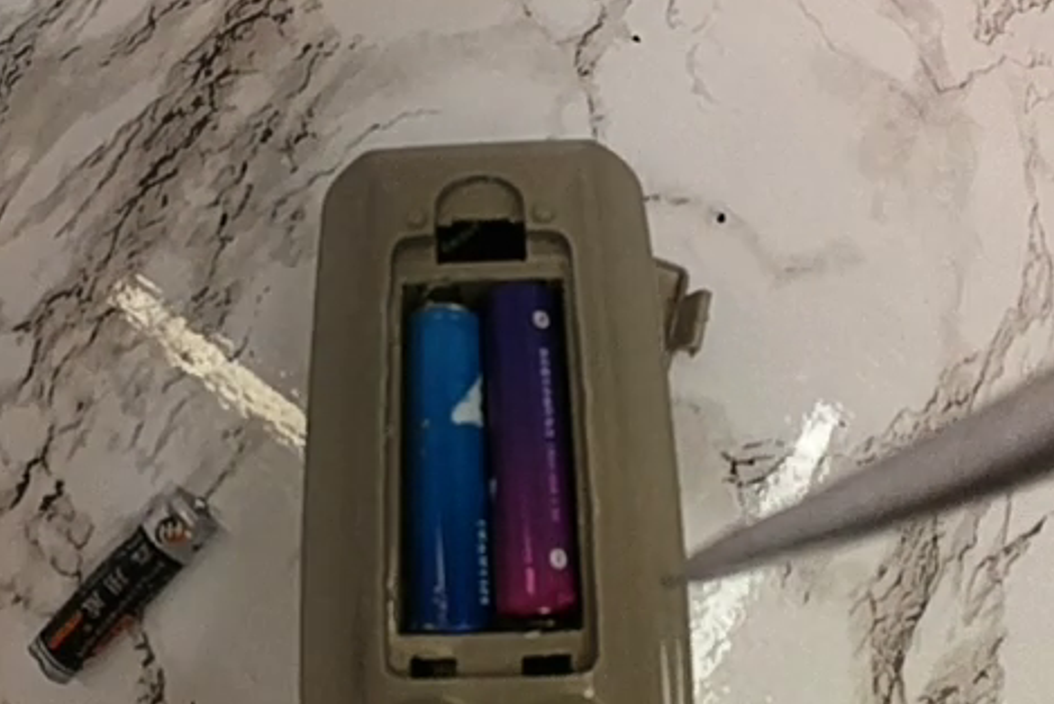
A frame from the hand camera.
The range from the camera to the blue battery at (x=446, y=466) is 0.091 meters.
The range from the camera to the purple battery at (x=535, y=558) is 0.087 meters.
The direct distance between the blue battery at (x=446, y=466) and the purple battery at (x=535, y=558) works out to 0.016 meters.
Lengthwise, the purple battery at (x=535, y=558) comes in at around 0.043 meters.
